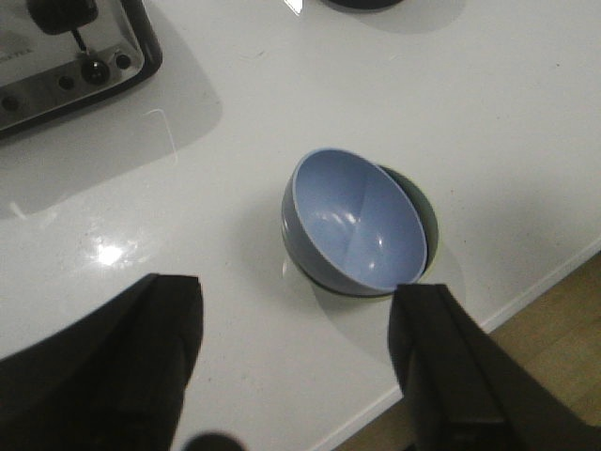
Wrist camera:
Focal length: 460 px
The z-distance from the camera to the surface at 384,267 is 16.0 inches.
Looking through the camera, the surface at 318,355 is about 15.3 inches away.
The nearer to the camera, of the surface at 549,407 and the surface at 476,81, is the surface at 549,407.
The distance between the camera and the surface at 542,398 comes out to 2.9 inches.
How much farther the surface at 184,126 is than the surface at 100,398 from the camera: 17.0 inches.
